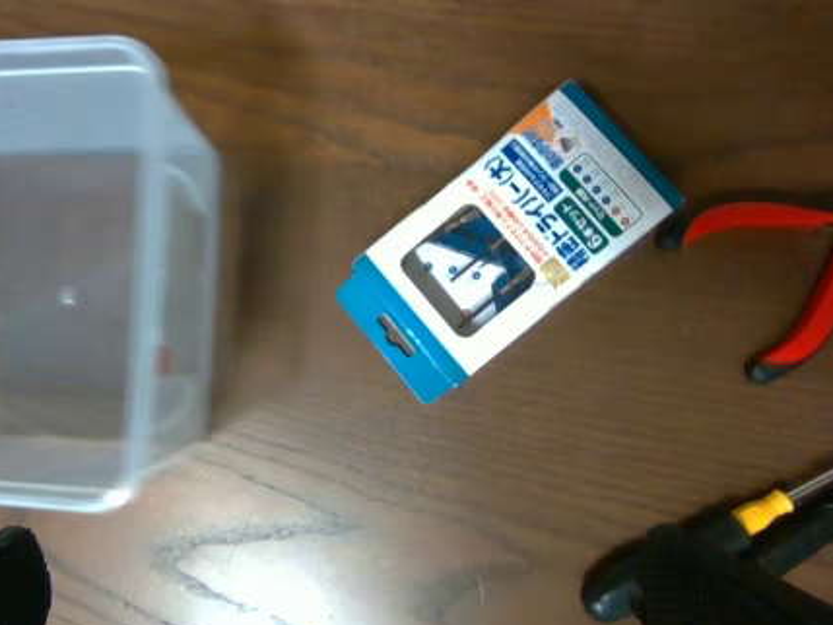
How should the gripper move sideways to line up with the box at 562,197: to the left or to the right? Return JSON.
Answer: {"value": "right"}
If the gripper stays put, does the screwdriver at 610,591 need to shift left to align with it? Return JSON.
Answer: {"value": true}
With respect to the picture, does the screwdriver at 610,591 head down or up to reach the box at 562,197? Return JSON.
Answer: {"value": "up"}
